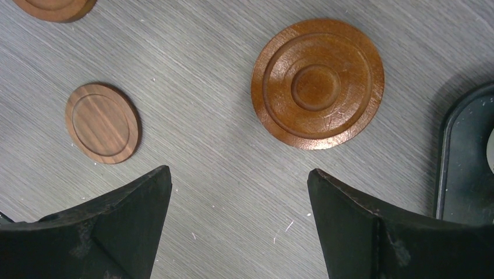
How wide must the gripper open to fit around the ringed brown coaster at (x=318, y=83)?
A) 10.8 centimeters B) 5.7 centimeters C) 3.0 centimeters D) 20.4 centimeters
A

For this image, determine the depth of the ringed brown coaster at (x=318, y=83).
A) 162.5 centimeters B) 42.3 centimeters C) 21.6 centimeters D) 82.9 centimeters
C

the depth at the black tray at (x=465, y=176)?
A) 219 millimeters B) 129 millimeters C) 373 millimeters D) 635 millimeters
A

